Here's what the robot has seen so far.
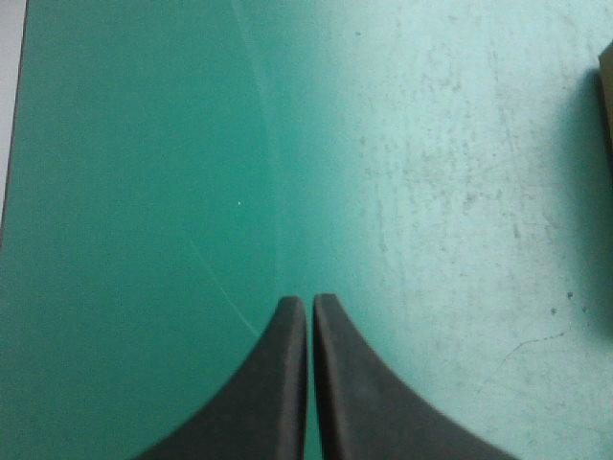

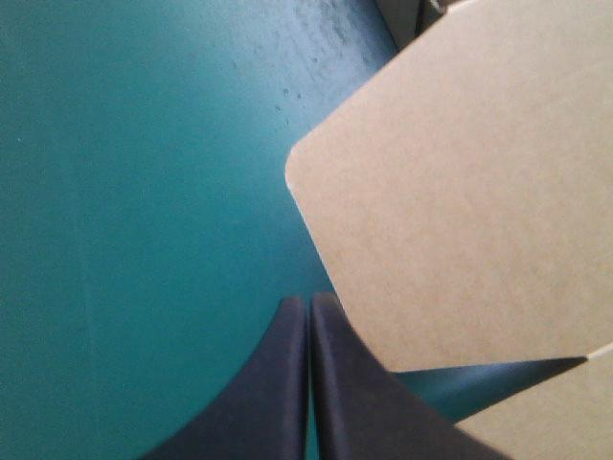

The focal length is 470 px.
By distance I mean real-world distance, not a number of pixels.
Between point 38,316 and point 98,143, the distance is 121 mm.
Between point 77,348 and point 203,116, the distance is 171 mm.
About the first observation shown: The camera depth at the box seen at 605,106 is 288 mm.
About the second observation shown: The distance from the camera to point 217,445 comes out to 61 mm.
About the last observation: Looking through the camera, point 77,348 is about 307 mm away.
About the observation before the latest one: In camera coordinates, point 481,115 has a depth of 297 mm.
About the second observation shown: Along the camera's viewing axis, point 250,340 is 289 mm out.
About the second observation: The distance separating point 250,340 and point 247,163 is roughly 111 mm.
